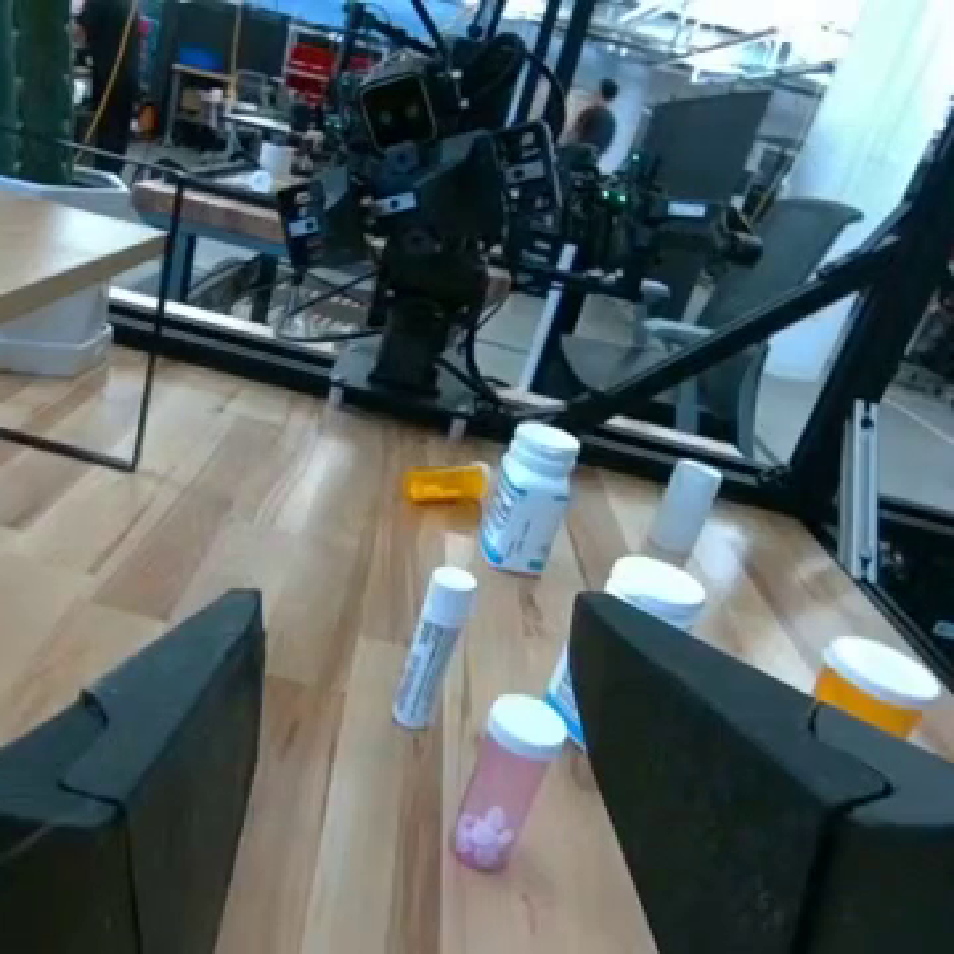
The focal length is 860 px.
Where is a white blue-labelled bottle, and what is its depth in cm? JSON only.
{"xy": [528, 499], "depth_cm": 51.0}
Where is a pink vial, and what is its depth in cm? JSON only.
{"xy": [523, 740], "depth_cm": 28.3}
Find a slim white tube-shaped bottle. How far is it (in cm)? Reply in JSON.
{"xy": [446, 608], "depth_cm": 34.5}
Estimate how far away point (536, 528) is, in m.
0.517
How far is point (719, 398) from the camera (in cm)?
212.6
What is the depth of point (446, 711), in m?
0.387
